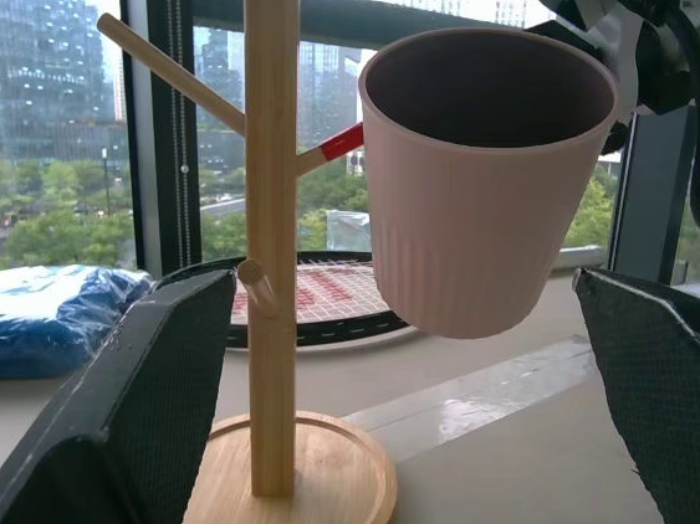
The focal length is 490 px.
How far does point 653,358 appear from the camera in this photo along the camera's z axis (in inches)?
2.88

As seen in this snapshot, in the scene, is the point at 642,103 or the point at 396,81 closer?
the point at 396,81

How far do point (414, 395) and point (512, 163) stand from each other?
10.56 inches

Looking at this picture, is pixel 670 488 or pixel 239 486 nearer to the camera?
pixel 670 488

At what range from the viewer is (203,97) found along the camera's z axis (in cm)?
18.3

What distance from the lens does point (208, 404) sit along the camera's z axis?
85 millimetres

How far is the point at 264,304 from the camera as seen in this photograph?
20.5 cm

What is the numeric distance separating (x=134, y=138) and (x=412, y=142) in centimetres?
69.5

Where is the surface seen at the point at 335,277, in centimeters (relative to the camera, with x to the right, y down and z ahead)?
(-1.7, 1.8, 56.6)

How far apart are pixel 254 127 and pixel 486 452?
23.7 centimetres

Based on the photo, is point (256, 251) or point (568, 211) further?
point (256, 251)

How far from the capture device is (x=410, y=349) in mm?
440

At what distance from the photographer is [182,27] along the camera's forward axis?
2.106ft

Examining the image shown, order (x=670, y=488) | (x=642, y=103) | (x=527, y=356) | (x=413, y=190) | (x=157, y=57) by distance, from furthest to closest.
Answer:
(x=527, y=356)
(x=642, y=103)
(x=157, y=57)
(x=413, y=190)
(x=670, y=488)

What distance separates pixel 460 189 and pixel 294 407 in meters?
0.146

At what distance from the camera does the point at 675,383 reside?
0.224 feet

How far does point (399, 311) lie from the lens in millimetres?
195

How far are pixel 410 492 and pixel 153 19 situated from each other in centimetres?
63.0

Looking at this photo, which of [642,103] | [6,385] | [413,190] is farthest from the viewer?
[6,385]

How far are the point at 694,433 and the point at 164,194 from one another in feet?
2.284

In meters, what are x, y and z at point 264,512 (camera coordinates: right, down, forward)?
(-0.041, 0.120, 0.236)

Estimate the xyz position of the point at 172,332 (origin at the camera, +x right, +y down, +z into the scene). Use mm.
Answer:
(-26, 10, 71)

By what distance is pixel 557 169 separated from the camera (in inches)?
5.33
